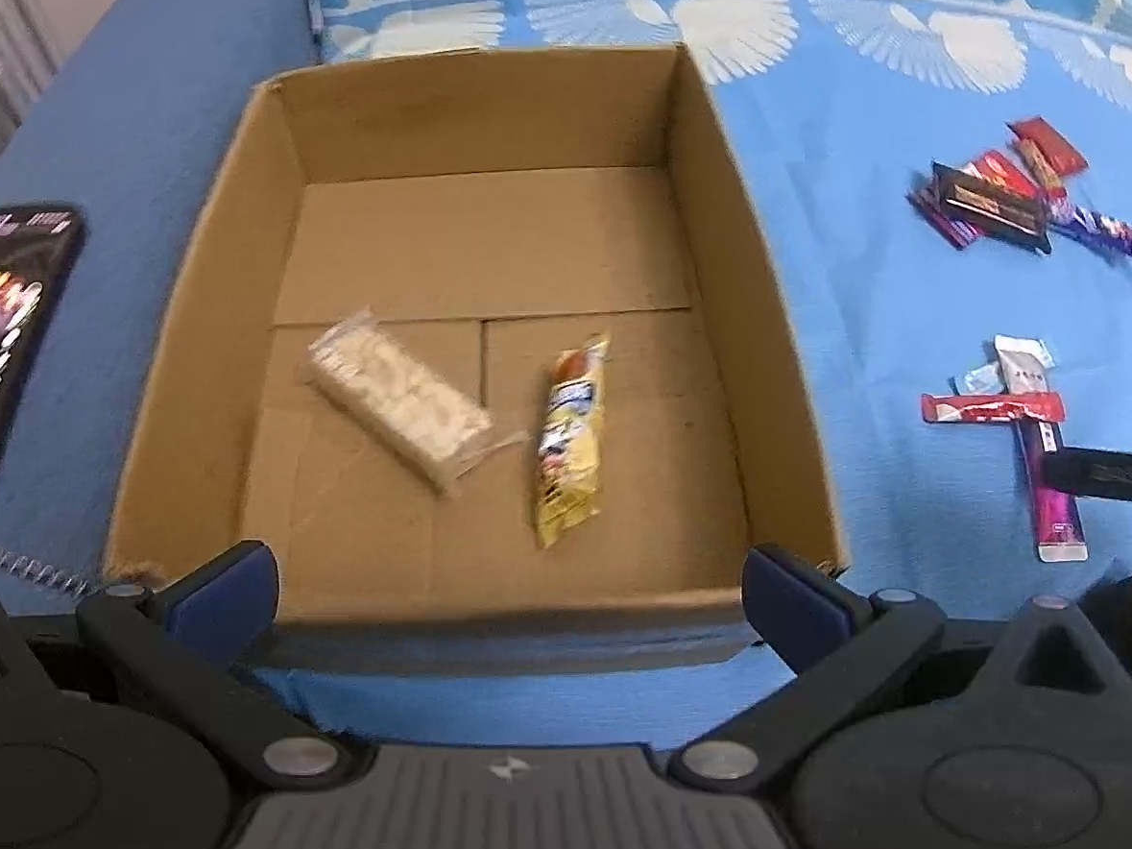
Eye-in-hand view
<question>Would the claim that the cardboard box located at (x=509, y=204) is larger than the yellow snack packet located at (x=572, y=424) be incorrect for the real objects?</question>
<answer>No</answer>
<question>If the yellow snack packet located at (x=572, y=424) and the cardboard box located at (x=509, y=204) were each packed in a box cut exactly to size, which box would the yellow snack packet located at (x=572, y=424) go into, the bigger box or the smaller box?</question>
<answer>The smaller box</answer>
